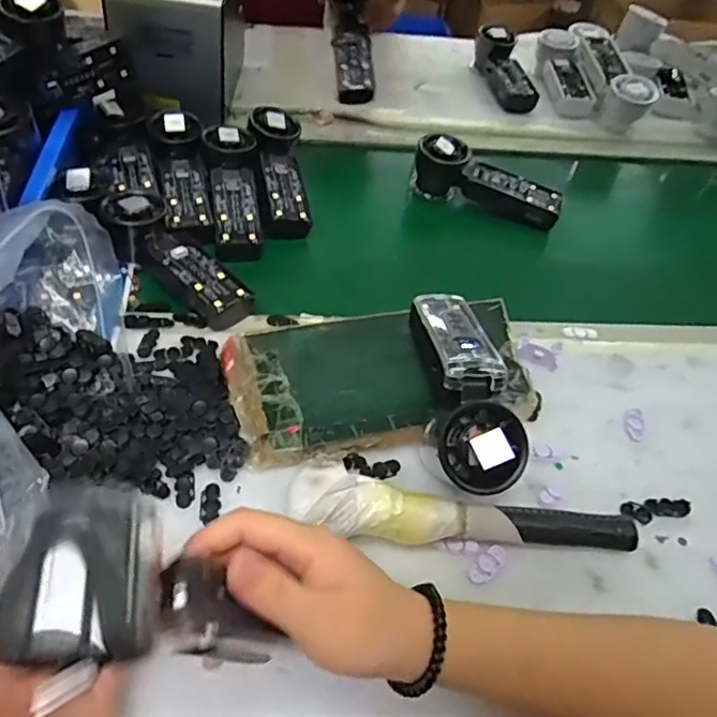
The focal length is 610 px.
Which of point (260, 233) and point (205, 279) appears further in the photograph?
point (260, 233)

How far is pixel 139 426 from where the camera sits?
0.42m

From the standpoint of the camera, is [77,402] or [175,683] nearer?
[175,683]

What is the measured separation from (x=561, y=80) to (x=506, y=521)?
28.19 inches

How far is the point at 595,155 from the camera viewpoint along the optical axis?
85.2 cm

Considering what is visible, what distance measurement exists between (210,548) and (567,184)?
82.6 centimetres

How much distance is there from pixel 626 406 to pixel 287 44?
27.47 inches

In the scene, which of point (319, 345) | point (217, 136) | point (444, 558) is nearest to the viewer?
point (444, 558)

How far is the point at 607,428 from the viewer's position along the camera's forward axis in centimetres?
49.5

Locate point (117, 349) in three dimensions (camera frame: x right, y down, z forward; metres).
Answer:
(-0.188, -0.007, 0.464)

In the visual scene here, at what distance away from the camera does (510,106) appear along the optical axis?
2.718 feet

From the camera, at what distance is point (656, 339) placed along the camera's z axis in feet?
1.88

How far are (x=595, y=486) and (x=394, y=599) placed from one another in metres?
0.22

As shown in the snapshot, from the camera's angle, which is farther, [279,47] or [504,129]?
[279,47]

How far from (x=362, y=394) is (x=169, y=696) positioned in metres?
0.22

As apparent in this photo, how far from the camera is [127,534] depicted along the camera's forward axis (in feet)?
0.75

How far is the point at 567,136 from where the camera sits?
82.4cm

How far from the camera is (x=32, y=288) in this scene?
1.501 ft

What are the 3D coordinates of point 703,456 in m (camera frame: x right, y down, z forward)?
(0.256, 0.072, 0.483)

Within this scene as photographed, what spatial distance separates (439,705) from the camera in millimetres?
343

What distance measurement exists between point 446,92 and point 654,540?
663 millimetres

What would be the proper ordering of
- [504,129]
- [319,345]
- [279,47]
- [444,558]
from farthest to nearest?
1. [279,47]
2. [504,129]
3. [319,345]
4. [444,558]

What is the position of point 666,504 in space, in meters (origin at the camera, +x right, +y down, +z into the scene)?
(0.214, 0.101, 0.454)
